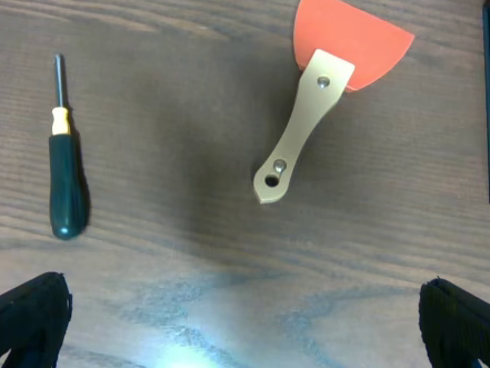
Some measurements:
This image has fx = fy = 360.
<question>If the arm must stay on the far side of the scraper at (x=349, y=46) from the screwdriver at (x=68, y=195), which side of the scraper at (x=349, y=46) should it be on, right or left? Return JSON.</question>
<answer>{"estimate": "right"}</answer>
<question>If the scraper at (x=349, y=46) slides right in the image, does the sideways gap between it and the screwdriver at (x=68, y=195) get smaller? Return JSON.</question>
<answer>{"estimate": "no"}</answer>
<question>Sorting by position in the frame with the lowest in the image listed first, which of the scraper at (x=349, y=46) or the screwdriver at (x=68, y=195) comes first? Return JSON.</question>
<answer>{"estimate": "the screwdriver"}</answer>
